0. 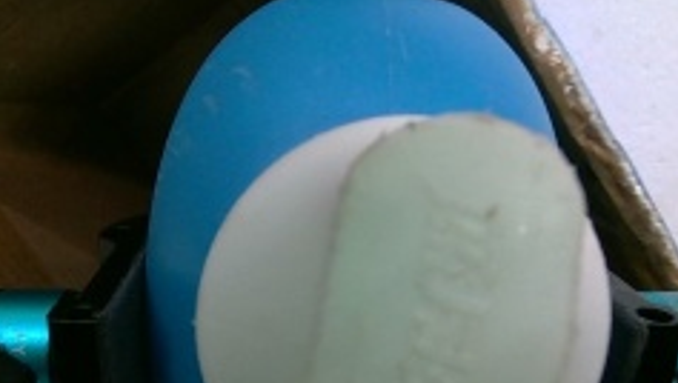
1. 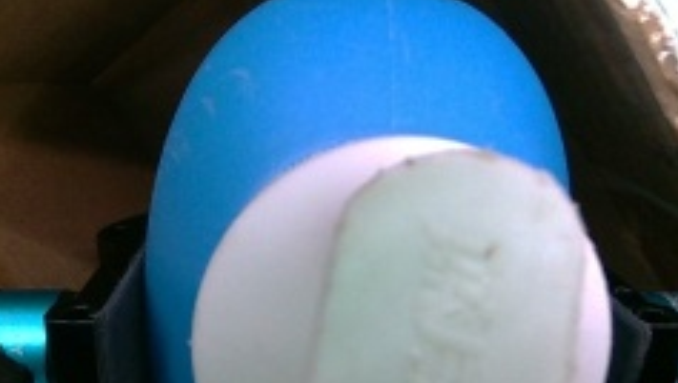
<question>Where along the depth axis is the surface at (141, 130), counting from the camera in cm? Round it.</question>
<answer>about 23 cm</answer>
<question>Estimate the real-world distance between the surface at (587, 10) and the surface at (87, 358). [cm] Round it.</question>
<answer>about 8 cm</answer>
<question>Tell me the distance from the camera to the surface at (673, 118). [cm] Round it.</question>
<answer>about 8 cm</answer>
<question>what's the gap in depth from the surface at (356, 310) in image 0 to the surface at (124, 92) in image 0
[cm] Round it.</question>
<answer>about 18 cm</answer>
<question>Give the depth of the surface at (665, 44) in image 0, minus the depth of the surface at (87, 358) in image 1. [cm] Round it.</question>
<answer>19 cm</answer>
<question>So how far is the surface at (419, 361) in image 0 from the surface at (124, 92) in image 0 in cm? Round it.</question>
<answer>about 21 cm</answer>
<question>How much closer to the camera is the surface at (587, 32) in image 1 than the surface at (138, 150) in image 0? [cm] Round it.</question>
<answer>16 cm</answer>
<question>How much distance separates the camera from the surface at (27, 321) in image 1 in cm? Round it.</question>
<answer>about 7 cm</answer>
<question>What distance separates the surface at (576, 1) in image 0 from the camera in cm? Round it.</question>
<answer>about 26 cm</answer>
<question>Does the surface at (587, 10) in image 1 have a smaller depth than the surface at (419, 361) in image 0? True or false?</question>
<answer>false</answer>
